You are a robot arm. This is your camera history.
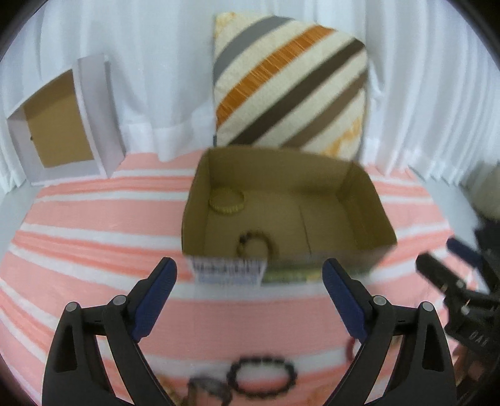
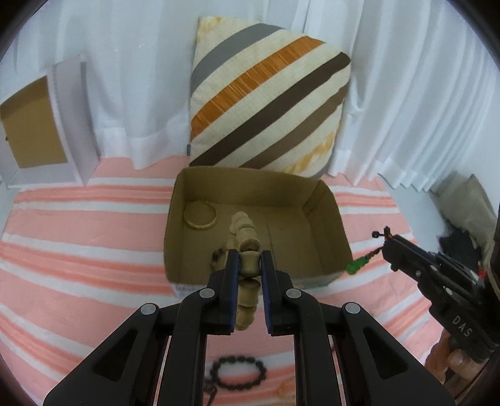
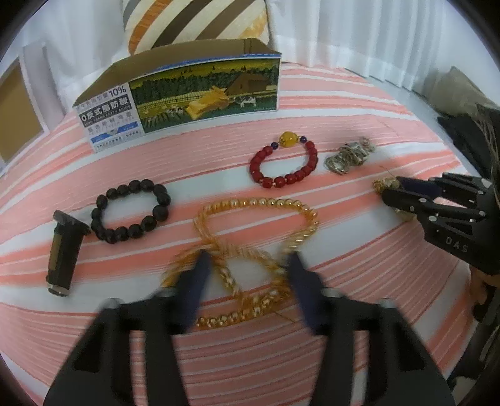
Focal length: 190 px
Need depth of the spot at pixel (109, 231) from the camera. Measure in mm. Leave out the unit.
123
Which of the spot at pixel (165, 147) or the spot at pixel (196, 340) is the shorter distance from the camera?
spot at pixel (196, 340)
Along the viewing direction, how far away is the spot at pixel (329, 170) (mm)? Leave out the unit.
174
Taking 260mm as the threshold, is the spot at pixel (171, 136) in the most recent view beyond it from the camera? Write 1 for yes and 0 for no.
0
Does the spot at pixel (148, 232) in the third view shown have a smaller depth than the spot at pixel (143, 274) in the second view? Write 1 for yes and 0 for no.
1
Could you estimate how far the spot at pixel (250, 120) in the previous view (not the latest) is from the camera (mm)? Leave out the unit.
366
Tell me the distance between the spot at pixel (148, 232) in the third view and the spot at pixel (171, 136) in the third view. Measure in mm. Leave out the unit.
129
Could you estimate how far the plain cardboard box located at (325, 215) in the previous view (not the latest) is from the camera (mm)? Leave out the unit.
362
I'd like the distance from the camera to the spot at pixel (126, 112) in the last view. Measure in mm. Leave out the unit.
177
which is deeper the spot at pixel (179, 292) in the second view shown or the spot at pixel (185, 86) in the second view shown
spot at pixel (185, 86) in the second view shown
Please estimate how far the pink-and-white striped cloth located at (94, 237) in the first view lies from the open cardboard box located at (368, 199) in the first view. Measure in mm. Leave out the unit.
496
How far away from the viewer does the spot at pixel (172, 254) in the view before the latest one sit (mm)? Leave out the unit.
251
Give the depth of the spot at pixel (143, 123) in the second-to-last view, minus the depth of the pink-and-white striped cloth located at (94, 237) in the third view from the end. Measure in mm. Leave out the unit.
72
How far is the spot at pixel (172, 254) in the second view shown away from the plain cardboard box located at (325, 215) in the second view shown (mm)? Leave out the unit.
287
